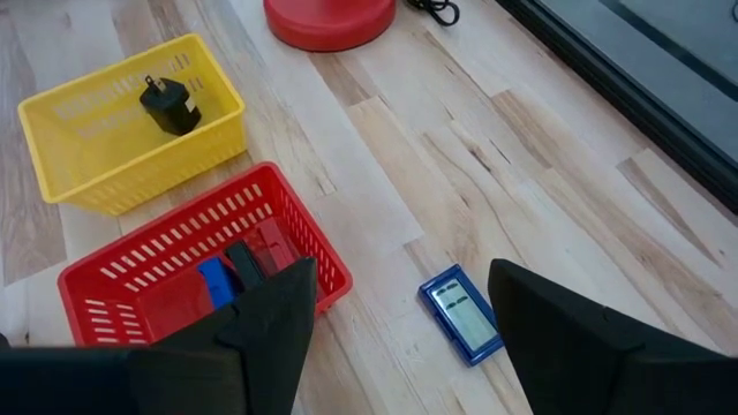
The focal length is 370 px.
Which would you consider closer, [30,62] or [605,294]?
[605,294]

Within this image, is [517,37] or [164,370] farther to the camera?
[517,37]

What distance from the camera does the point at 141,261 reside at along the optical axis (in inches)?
10.21

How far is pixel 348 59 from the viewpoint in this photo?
1.293ft

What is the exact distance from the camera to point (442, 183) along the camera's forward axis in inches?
12.68

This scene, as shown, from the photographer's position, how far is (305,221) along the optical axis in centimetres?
25.1

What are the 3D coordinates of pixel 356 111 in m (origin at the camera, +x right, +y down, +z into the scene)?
(-0.011, -0.096, 0.361)

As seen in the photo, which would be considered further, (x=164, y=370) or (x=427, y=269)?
(x=427, y=269)

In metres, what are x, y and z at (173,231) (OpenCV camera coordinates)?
(-0.135, 0.014, 0.259)

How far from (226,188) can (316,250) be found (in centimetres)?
7.6

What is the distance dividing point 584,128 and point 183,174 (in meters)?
0.358

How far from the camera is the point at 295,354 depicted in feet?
0.282

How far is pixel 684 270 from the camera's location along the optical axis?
0.282 m

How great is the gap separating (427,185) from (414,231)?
0.045 m

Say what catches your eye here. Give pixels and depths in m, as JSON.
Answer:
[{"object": "red tray", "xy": [115, 287], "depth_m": 0.259}]

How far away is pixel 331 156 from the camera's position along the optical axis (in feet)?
1.107

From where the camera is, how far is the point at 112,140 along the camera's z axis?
1.136 ft

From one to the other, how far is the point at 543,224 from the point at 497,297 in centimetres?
22.9
